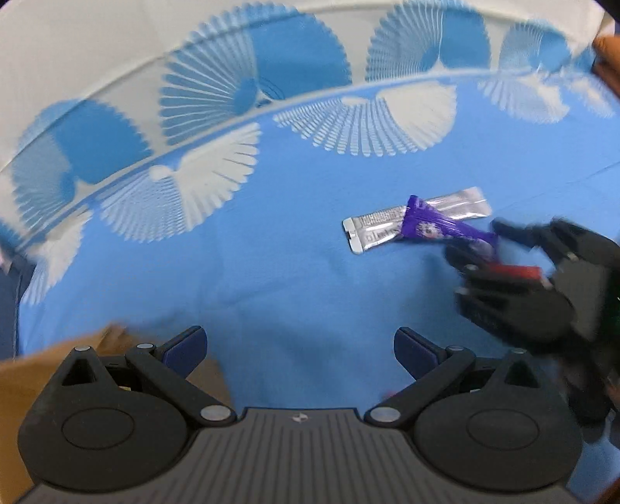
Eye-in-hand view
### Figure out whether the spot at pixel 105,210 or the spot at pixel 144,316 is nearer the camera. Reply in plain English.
Between the spot at pixel 144,316 and the spot at pixel 105,210, the lens is nearest to the spot at pixel 144,316.

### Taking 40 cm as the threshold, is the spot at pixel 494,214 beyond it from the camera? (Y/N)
N

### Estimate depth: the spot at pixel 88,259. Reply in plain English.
Along the camera's viewing axis, the spot at pixel 88,259 is 33.7 cm out.

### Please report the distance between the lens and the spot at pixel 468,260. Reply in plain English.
The spot at pixel 468,260 lies at roughly 19.9 cm from the camera.

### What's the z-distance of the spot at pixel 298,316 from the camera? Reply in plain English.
The depth of the spot at pixel 298,316 is 26.2 cm.

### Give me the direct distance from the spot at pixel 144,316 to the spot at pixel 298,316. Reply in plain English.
The estimated distance from the spot at pixel 298,316 to the spot at pixel 144,316 is 17.8 cm.

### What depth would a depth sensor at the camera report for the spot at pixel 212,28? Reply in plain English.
In camera coordinates, the spot at pixel 212,28 has a depth of 25.7 cm.

